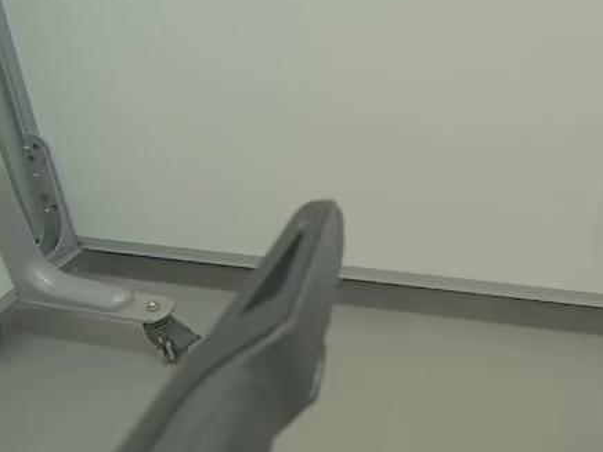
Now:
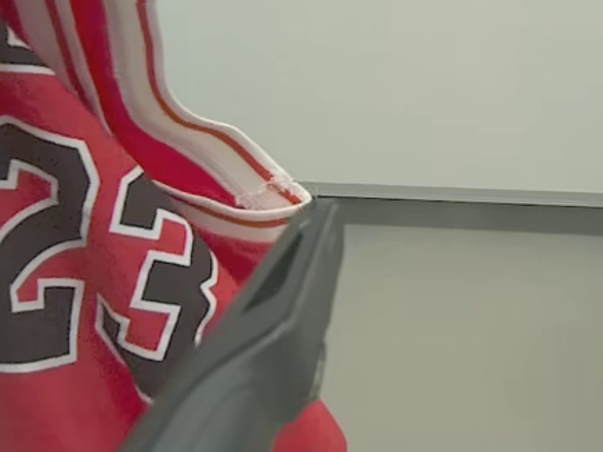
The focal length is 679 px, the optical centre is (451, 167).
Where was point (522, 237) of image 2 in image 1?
[540, 332]
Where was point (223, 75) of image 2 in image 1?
[263, 155]
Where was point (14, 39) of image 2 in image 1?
moved
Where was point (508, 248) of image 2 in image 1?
[526, 343]
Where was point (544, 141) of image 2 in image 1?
[568, 241]
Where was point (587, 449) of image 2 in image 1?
out of view
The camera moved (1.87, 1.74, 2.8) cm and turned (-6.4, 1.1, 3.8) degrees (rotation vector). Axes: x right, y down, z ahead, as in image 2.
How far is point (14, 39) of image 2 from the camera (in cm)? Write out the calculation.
Match in image 1: it moved, so can't triangulate
Depth ≈ 15.8 cm
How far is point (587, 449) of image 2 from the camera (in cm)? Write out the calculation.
Match in image 1: out of view, so can't triangulate
Depth ≈ 60.9 cm
